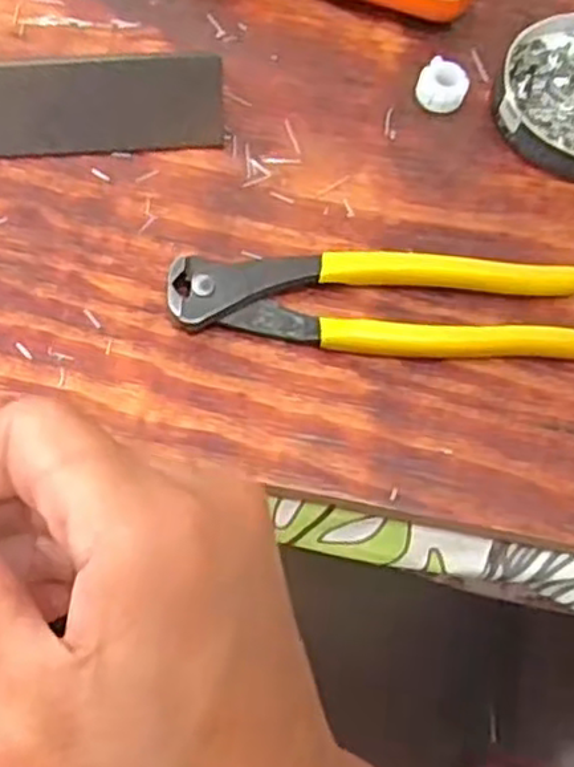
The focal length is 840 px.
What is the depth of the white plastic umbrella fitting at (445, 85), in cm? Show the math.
Opposite edges: (452, 61), (431, 113)
Physical size ≈ 2.5 cm
Size in pixels = √((452 − 431)² + (113 − 61)²) = 56 px
Depth = focal length × physical size / size in pixels = 840 × 2.5 / 56 = 37.5 cm
